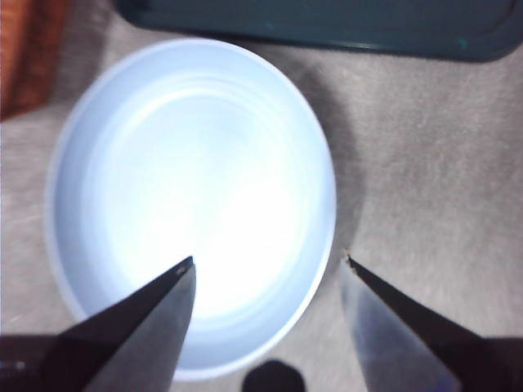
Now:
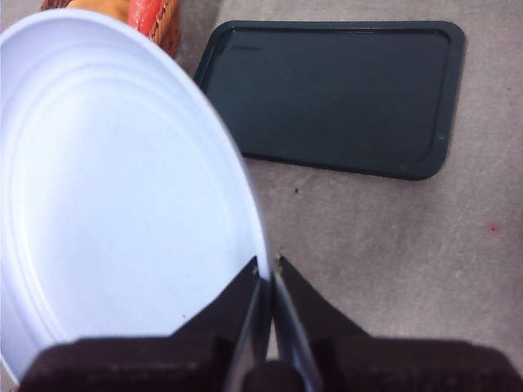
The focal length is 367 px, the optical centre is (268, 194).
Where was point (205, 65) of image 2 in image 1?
out of view
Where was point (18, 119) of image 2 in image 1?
out of view
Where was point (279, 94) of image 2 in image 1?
out of view
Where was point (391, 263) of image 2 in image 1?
[430, 196]
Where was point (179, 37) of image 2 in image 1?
out of view
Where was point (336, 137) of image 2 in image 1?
out of view
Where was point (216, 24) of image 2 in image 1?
out of view
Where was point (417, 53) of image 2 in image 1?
out of view
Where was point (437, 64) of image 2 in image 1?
out of view
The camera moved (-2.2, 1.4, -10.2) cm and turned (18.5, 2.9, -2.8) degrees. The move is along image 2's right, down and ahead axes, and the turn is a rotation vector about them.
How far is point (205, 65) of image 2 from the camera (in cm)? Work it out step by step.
Same point in image 1: out of view, so can't triangulate
Depth by eye ≈ 41.9 cm
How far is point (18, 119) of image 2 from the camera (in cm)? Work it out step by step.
Same point in image 1: out of view, so can't triangulate
Depth by eye ≈ 18.1 cm
